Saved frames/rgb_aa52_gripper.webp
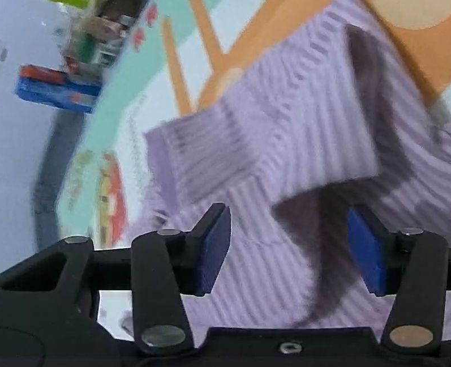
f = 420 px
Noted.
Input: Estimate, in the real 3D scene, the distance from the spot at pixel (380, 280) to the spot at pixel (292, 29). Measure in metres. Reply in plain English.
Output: Close to 0.252 m.
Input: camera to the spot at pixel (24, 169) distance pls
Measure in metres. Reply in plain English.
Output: Estimated at 2.008 m.
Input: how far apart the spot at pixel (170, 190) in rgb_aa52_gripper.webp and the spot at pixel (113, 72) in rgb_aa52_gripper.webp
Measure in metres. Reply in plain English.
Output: 0.466 m or so.
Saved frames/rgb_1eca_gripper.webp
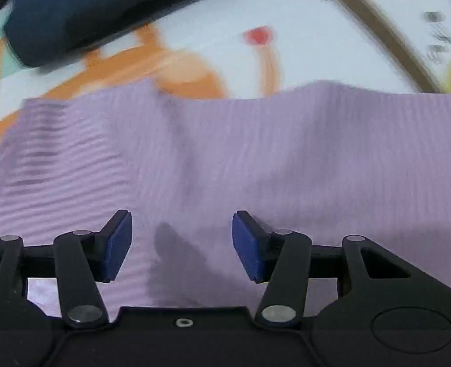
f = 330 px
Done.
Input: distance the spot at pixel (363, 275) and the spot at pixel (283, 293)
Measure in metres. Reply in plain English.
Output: They're about 0.021 m apart.
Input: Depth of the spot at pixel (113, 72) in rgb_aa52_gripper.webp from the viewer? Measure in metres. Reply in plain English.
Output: 0.707 m or so.
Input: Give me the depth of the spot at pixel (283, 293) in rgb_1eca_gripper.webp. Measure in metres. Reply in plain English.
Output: Maybe 0.069 m.
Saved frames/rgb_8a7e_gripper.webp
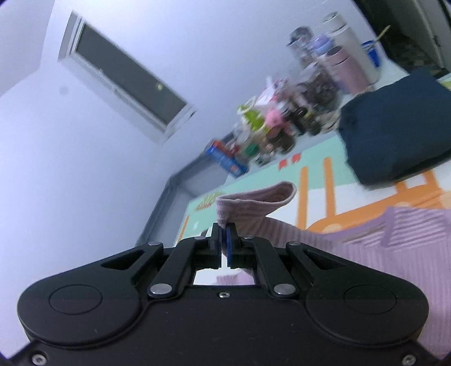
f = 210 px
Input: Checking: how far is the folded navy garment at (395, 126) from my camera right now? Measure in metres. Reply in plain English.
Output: 0.291 m or so.
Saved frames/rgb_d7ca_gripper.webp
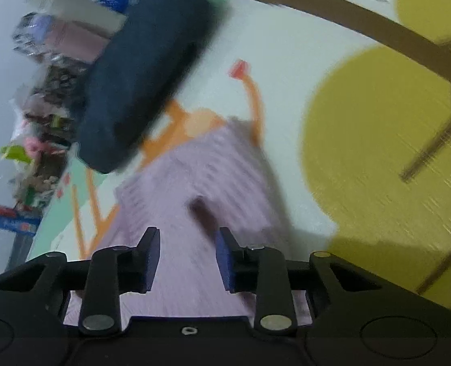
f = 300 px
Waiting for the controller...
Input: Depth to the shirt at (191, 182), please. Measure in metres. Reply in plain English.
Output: Roughly 0.273 m.
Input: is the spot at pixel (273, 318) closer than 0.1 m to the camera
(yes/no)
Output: yes
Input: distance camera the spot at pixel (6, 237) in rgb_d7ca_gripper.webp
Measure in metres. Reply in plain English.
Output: Estimated at 1.555 m.
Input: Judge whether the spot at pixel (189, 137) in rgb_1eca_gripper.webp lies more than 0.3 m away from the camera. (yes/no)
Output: no
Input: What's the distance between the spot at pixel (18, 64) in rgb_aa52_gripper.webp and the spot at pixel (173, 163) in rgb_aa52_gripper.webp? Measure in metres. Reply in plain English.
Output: Looks like 1.530 m.
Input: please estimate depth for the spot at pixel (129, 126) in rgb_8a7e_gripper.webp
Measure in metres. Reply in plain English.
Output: Depth: 1.861 m.
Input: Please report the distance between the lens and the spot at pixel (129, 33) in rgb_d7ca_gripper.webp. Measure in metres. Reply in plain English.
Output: That's 0.403 m.
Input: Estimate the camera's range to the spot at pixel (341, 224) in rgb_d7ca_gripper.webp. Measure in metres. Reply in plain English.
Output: Looks like 0.175 m.
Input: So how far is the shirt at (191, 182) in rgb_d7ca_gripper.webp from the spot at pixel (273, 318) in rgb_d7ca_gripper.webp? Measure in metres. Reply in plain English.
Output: About 0.218 m apart.
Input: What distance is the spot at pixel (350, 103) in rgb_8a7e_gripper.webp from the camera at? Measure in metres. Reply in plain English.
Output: Roughly 0.412 m from the viewpoint.
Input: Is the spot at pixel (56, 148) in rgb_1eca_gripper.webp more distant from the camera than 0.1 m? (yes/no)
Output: yes
